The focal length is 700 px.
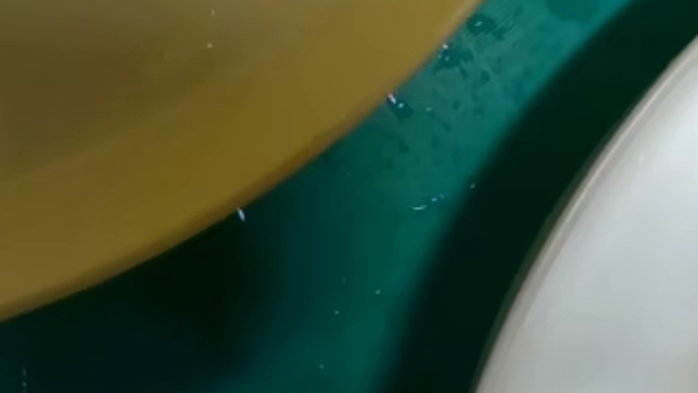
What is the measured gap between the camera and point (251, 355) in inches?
3.48

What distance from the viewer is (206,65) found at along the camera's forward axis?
0.08 m

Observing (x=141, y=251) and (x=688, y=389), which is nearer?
(x=141, y=251)

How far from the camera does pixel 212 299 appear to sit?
3.42 inches

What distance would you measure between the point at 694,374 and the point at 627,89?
4.2 centimetres

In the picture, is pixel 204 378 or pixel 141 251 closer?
pixel 141 251

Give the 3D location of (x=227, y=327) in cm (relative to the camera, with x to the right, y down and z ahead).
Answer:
(-1.4, 1.6, 8.8)

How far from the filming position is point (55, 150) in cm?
7.9

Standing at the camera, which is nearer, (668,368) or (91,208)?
(91,208)

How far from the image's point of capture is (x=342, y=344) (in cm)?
9.0

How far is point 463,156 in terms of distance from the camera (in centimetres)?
8.9

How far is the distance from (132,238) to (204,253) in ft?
0.07

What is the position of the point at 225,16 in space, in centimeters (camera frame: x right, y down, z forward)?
(-1.3, -1.9, 8.2)

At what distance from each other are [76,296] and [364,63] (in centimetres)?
4.3

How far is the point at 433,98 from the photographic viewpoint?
8.7 cm

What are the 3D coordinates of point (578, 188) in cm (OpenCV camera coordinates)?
(3.0, -0.1, 9.0)

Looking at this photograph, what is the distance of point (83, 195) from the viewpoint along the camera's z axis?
0.07 m

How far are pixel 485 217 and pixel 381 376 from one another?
0.03 m

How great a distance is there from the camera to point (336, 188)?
87 millimetres

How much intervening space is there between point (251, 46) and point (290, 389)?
0.04m
